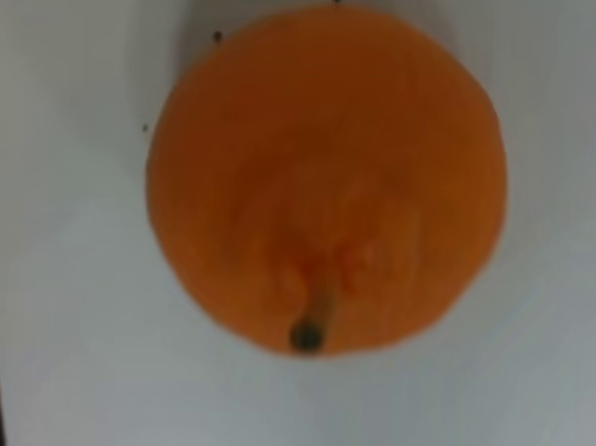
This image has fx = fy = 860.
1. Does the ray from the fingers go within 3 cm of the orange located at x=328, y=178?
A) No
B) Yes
B
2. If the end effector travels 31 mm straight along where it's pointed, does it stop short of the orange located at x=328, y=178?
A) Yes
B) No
A
